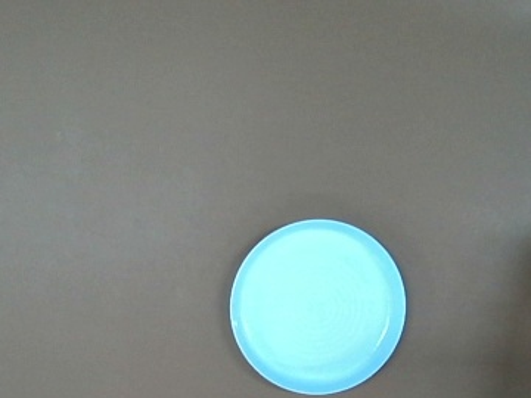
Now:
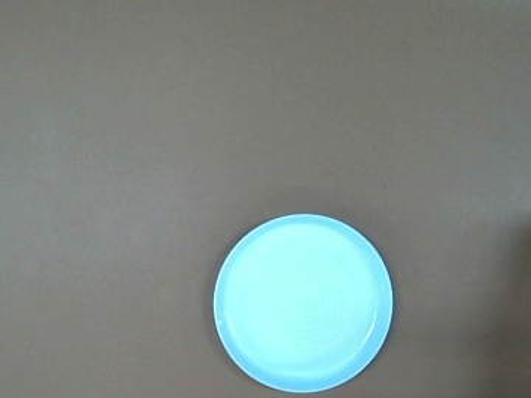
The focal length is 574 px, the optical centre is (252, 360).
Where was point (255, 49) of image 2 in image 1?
[279, 58]
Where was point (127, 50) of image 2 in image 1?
[154, 55]
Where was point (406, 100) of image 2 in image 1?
[424, 112]
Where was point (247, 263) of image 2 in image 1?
[264, 265]
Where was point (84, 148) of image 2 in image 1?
[108, 148]
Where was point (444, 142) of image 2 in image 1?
[460, 153]
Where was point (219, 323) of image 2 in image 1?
[234, 324]
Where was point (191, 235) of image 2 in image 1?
[209, 236]
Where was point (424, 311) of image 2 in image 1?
[435, 318]
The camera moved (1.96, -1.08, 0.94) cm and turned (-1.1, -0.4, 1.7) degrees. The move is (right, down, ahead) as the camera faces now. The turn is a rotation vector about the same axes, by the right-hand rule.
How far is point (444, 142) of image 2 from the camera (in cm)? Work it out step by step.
Match in image 1: (460, 153)
Lens distortion: small
Corrected for the turn = (460, 153) rotated by (1.1, 0.4, -1.7) degrees = (460, 134)
Parallax in x = 460 − 444 = 16 px
Pixels from centre = 460 − 252 = 208 px
Depth = (focal length × move right − pixels from centre × move ahead) ÷ parallax = (574 × 1.96 − 208 × 0.94) ÷ 16 = (1125.04 − 195.52) ÷ 16 = 929.52 ÷ 16 = 58.1 cm
